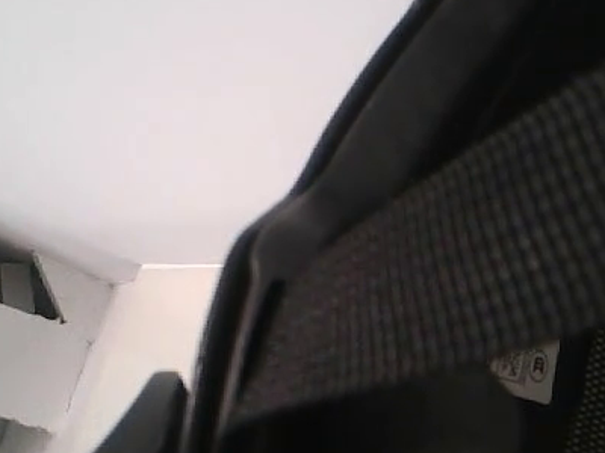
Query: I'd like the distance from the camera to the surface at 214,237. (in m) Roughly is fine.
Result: 1.55
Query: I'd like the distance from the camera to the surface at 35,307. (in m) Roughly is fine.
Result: 2.40
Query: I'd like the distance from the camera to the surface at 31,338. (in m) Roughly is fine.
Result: 2.23
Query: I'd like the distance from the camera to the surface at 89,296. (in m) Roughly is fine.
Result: 2.33
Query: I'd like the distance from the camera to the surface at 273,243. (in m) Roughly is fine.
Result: 0.09
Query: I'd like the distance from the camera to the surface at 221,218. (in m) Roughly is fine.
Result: 1.41
